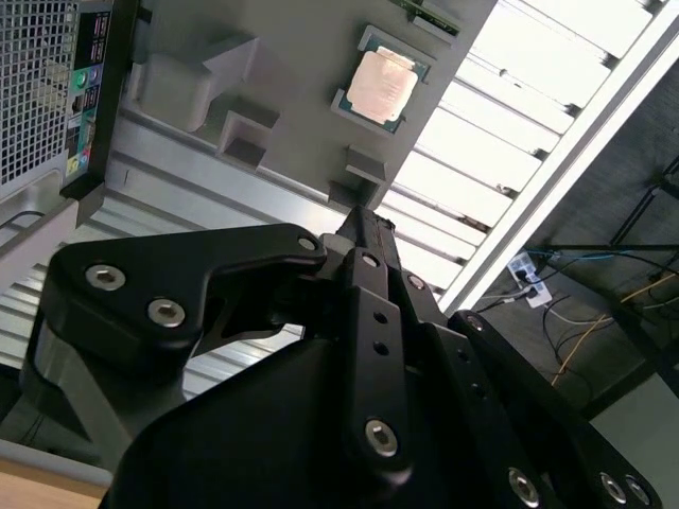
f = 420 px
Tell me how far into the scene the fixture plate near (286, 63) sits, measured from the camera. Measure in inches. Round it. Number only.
12
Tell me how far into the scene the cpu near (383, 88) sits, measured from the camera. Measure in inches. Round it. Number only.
12
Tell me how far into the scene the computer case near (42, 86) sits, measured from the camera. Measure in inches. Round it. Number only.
10
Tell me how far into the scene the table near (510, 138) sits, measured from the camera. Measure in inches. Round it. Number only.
14
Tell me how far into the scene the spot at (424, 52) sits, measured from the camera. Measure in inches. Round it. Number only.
12
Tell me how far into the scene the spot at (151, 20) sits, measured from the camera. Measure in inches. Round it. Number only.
12
